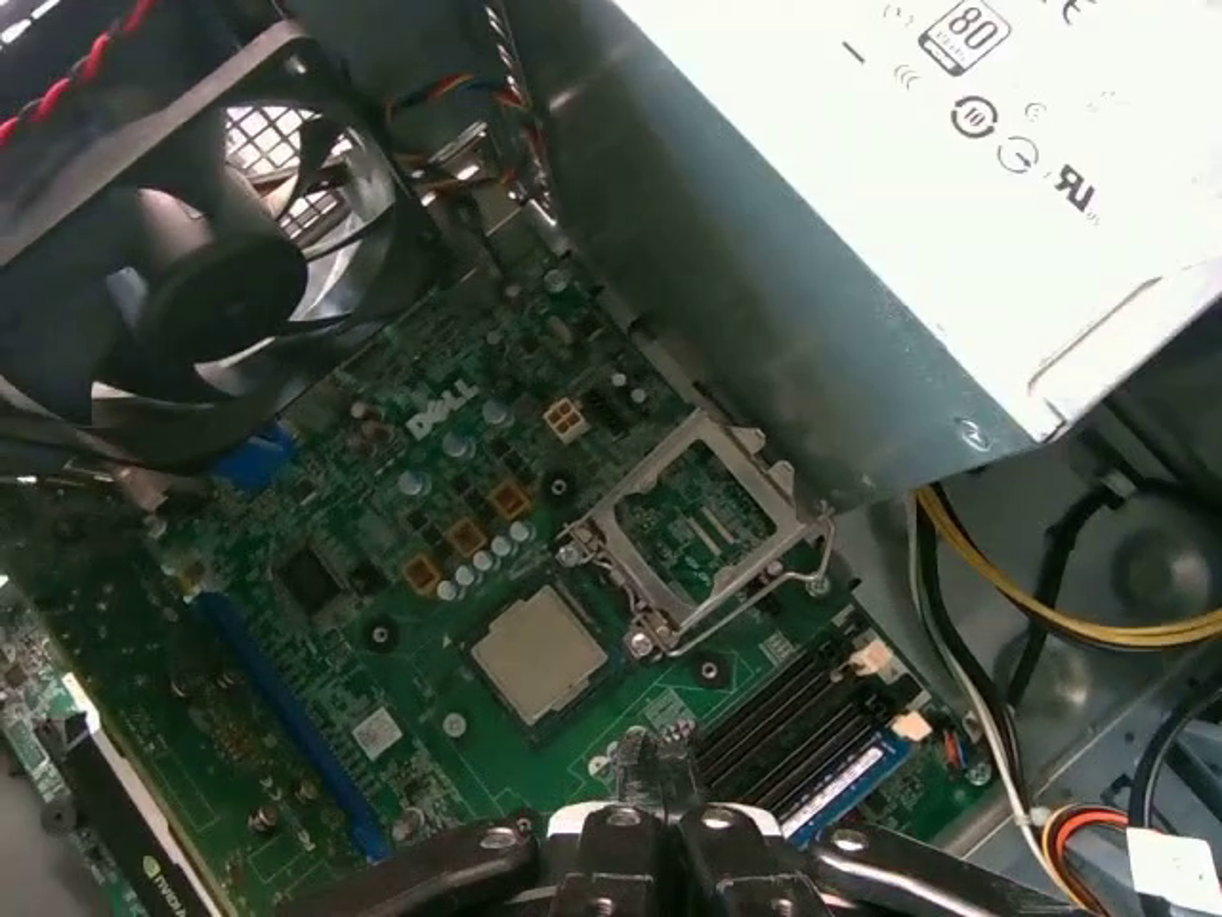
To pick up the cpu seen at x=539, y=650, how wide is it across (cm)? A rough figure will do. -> 3 cm
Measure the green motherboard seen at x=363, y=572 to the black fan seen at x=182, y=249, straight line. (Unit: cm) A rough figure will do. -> 13 cm
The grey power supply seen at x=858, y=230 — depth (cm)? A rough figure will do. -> 11 cm
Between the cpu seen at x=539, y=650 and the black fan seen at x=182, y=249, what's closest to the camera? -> the black fan
